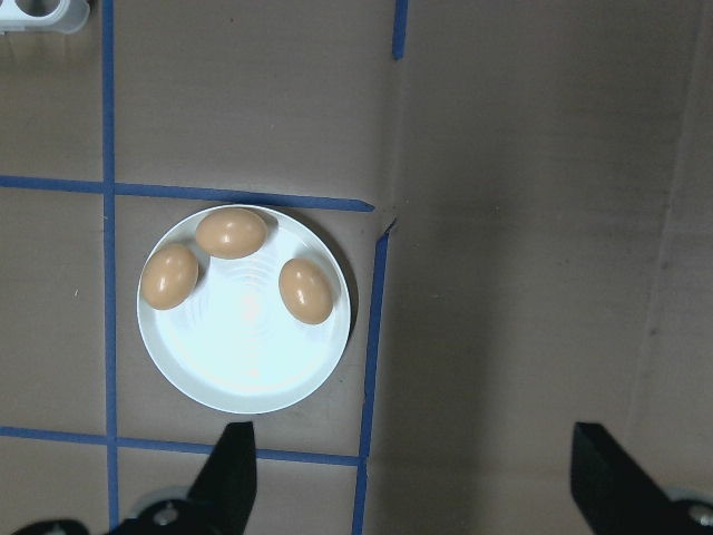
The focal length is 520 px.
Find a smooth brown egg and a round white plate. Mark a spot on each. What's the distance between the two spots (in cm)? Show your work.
Smooth brown egg: pixel (305, 292), depth ~ 40.7 cm
Round white plate: pixel (231, 348), depth ~ 45.5 cm
Gap in the image plane ~ 8.8 cm
Depth gap = 45.5 - 40.7 = 4.8 cm
Straight-line distance = sqrt(gap in the image plane**2 + depth gap**2) = sqrt(8.8**2 + 4.8**2) = 10.0 cm
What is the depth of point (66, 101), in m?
0.430
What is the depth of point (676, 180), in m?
0.418
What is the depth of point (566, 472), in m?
0.468
